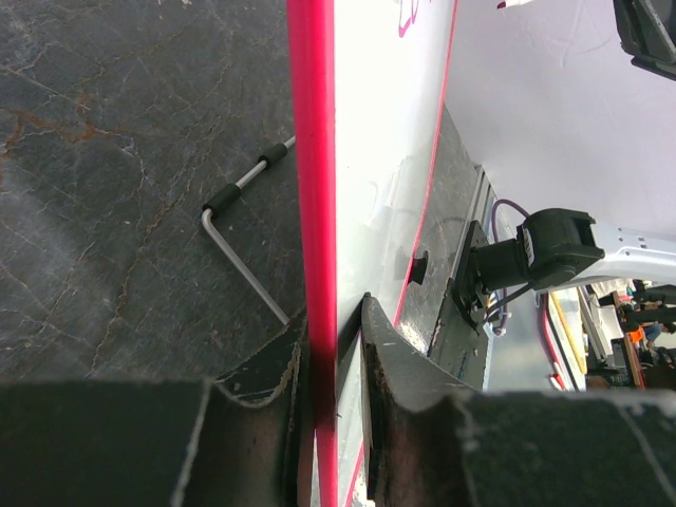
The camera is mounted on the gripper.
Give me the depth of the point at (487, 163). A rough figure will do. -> Roughly 0.80 m.
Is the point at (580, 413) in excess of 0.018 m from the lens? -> Yes.
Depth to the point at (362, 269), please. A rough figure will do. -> Roughly 0.14 m.
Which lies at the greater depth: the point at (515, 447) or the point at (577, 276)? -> The point at (577, 276).
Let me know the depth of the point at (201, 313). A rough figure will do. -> Roughly 0.21 m.
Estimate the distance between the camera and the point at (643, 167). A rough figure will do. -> Roughly 0.71 m.
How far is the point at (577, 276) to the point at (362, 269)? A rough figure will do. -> Roughly 0.47 m.
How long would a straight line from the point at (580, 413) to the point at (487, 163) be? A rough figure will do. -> Roughly 0.83 m.
